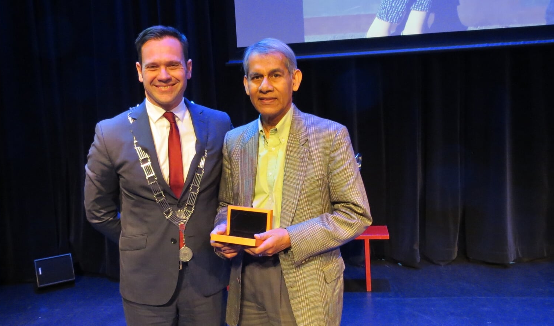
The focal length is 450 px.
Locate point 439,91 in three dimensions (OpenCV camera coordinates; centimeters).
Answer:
(142, -63, 396)

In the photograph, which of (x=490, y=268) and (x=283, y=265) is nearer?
(x=283, y=265)

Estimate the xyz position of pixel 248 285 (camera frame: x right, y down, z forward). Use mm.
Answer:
(-96, 415, 1525)

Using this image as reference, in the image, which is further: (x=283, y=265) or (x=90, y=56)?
(x=90, y=56)

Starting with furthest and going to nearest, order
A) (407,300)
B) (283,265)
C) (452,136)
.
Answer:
1. (452,136)
2. (407,300)
3. (283,265)

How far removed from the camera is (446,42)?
3.66m

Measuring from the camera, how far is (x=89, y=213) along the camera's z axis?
180 centimetres

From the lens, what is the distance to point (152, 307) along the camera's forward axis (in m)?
1.65

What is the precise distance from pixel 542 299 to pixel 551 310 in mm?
167

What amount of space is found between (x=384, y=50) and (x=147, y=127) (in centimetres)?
259

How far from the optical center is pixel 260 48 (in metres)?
1.44

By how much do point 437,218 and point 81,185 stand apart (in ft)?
10.7

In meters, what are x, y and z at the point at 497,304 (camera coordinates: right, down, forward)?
(1.59, 1.02, 3.28)

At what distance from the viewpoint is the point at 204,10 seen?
12.8 feet

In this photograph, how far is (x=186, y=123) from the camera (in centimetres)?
175

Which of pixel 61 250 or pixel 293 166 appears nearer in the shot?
pixel 293 166

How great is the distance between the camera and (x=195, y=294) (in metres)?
1.65

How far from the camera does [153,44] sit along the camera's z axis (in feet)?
5.39

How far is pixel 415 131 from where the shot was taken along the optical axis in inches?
158

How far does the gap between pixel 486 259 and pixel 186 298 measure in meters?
3.23

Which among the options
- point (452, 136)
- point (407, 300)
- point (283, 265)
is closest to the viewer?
point (283, 265)

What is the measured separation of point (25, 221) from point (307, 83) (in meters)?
2.91

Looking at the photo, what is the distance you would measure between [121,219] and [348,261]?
9.01ft
